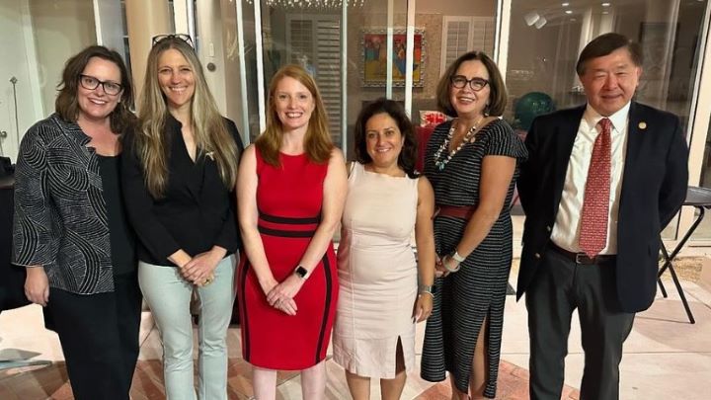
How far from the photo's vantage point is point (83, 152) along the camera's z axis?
1.59 m

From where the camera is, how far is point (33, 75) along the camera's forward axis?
16.9 ft

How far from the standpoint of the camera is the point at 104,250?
166cm

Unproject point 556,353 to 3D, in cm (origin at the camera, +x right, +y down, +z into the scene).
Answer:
(79, 60, 192)

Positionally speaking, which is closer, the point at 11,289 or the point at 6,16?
the point at 11,289

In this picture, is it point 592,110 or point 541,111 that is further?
point 541,111

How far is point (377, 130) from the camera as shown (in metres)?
1.70

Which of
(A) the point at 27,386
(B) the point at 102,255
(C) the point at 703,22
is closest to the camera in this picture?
(B) the point at 102,255

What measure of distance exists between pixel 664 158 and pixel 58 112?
2014 millimetres

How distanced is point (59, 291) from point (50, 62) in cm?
448

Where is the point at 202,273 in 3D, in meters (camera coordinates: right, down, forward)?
(-0.53, 0.25, 1.70)

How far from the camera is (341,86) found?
5.06 meters

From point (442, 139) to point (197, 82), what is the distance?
0.91 m

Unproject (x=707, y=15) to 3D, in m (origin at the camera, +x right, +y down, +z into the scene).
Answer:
(3.27, -1.72, 4.56)

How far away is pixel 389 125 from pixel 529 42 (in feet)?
13.7

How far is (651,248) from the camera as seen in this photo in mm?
1687

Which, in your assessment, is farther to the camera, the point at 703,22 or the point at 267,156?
the point at 703,22

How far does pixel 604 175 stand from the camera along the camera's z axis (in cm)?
165

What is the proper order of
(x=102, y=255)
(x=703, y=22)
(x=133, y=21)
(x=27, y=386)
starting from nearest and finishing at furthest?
(x=102, y=255), (x=27, y=386), (x=133, y=21), (x=703, y=22)

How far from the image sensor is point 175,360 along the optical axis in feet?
5.91

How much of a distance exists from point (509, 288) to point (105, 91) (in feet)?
10.4

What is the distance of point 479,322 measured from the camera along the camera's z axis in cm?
189

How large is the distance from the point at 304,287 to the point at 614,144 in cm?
118
